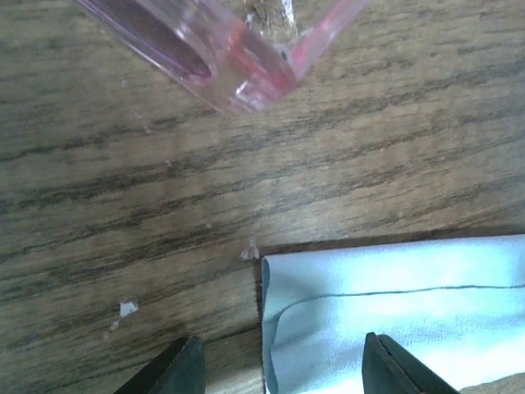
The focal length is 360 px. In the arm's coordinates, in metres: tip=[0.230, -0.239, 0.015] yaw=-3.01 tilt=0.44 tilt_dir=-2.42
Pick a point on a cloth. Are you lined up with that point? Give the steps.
Cloth: pixel (451, 298)
Spot straight below the gripper: (273, 341)
Gap right in the picture ≈ 0.065 m
Gap up in the picture ≈ 0.003 m
Picture right, in the arm's axes = (cos(yaw), sin(yaw)) = (cos(-3.01), sin(-3.01)) = (-0.991, -0.131)
Picture up, in the arm's axes = (-sin(yaw), cos(yaw)) = (0.131, -0.991)
Move = gap right * picture right + gap up * picture up = 0.065 * (-0.991, -0.131) + 0.003 * (0.131, -0.991) = (-0.064, -0.011) m
New position = tip + move = (0.230, -0.239) + (-0.064, -0.011) = (0.166, -0.250) m
Length of the move = sqrt((-0.064)^2 + (-0.011)^2) = 0.065 m
Lined up (within 0.02 m)? 0.065 >= 0.02, so no
